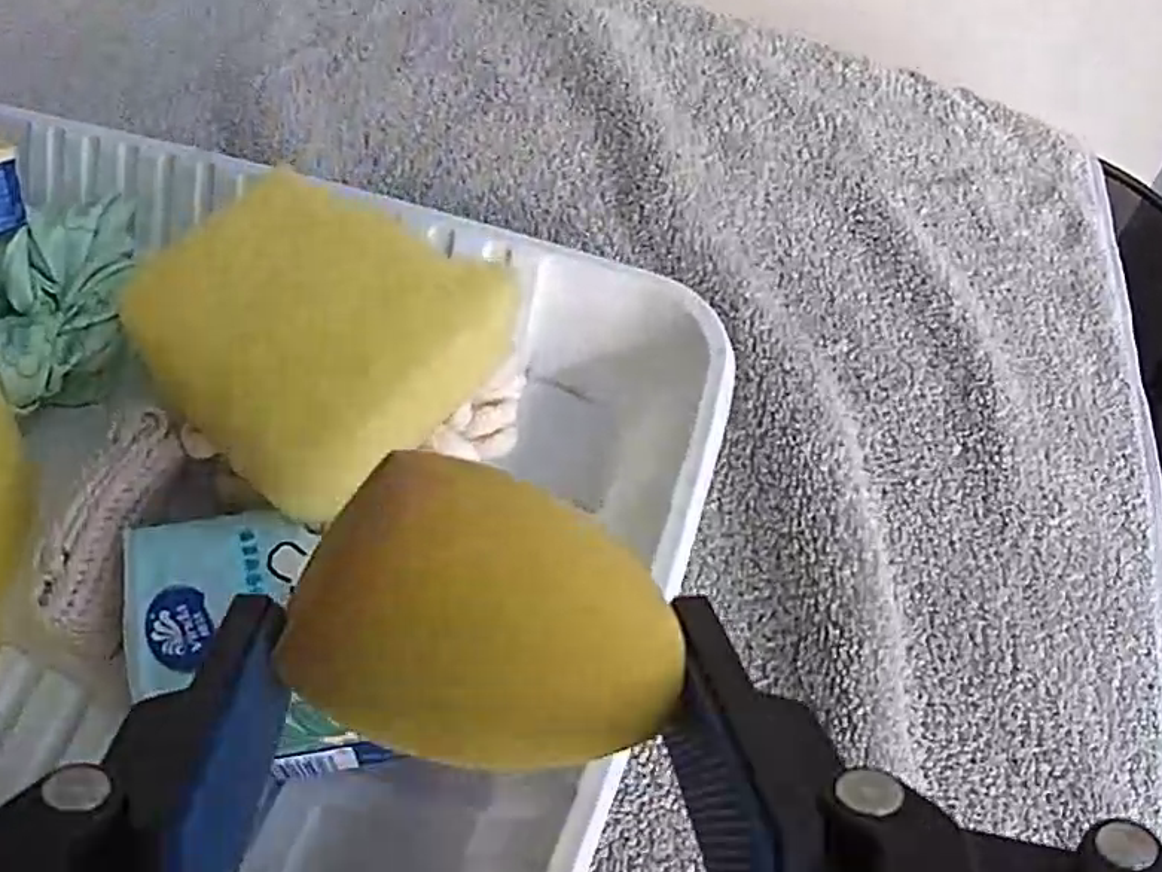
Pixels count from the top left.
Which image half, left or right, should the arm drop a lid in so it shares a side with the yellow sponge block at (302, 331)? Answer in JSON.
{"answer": "left"}
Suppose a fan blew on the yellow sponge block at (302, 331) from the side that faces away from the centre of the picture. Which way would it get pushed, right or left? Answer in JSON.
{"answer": "right"}
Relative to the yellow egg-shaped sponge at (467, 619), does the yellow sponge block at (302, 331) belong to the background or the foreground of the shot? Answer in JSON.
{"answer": "the background"}
